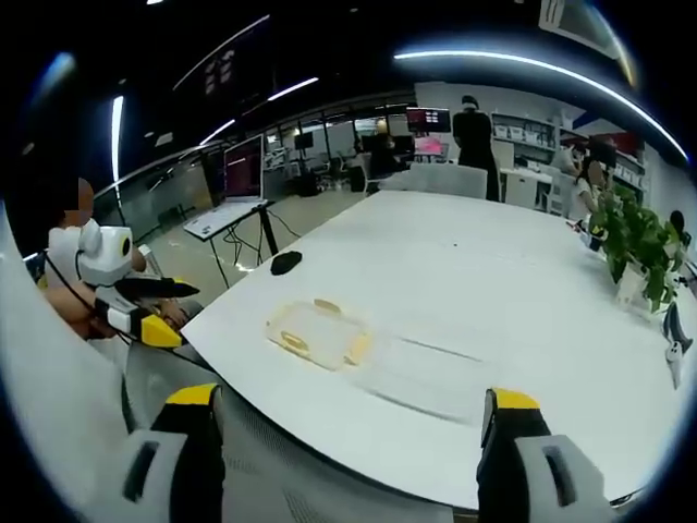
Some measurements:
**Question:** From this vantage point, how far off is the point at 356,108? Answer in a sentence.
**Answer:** The distance from the camera to the point at 356,108 is 4046 mm.

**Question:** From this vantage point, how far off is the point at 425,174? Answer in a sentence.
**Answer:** Along the camera's viewing axis, the point at 425,174 is 1162 mm out.

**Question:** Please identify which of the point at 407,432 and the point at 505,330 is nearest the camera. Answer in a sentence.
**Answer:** Weighing the point at 407,432 against the point at 505,330 for camera distance, the nearer is the point at 407,432.

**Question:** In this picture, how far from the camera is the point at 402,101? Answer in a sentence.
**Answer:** The photo places the point at 402,101 at a depth of 3678 mm.

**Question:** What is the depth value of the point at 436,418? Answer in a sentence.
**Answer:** The point at 436,418 appears at a camera distance of 239 mm.

